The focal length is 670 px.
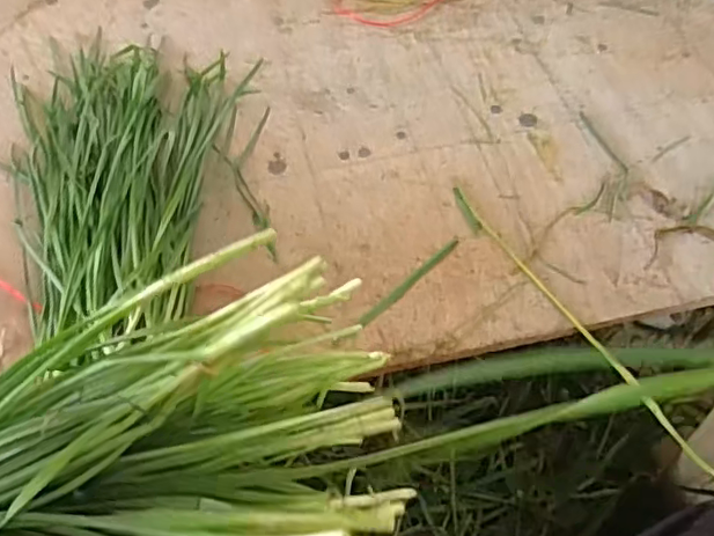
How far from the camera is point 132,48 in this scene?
2.304ft

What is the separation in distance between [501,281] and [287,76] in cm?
31.9

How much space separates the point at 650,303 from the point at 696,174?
145 millimetres

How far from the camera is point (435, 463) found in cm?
63.6

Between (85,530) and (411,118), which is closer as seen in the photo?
(85,530)

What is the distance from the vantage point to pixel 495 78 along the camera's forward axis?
668mm

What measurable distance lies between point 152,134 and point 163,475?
0.386m

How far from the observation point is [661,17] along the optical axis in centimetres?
70.2

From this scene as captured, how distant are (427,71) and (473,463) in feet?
1.286

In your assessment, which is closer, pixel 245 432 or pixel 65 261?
pixel 245 432

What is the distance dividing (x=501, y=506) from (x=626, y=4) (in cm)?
53.2

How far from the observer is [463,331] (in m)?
0.509

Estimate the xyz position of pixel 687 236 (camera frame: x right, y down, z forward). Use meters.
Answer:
(0.265, -0.025, 0.547)

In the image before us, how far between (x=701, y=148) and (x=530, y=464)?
33.2cm

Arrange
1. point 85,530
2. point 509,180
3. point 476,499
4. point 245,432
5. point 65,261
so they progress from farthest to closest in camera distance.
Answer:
point 476,499 > point 509,180 > point 65,261 > point 245,432 > point 85,530

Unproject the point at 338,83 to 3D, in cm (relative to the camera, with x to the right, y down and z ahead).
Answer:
(-1.9, -18.7, 67.7)

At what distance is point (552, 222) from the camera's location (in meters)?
0.563

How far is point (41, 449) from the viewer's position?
0.275m

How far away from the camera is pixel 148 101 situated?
63.8cm

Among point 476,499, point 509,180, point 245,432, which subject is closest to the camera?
point 245,432

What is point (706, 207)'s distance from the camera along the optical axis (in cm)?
56.2

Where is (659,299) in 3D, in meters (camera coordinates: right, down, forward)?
(0.226, 0.023, 0.512)

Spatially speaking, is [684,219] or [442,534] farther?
[442,534]
